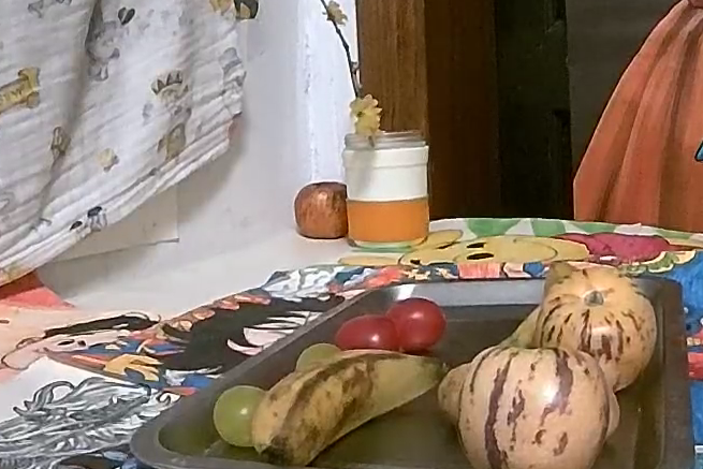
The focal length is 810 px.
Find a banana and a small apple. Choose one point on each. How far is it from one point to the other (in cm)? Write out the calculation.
Banana: at (327, 401), depth ≈ 29.6 cm
Small apple: at (321, 207), depth ≈ 81.5 cm
Offset in the image plane ≈ 15.0 cm
Depth offset = 81.5 − 29.6 = 51.9 cm
Straight-line distance = √(offset in the image plane² + depth offset²) = √(15.0² + 51.9²) = 54.0 cm
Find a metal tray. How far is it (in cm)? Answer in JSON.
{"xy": [393, 444], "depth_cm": 31.1}
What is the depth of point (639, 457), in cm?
27.8
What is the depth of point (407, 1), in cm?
80.6
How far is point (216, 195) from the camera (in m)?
0.759
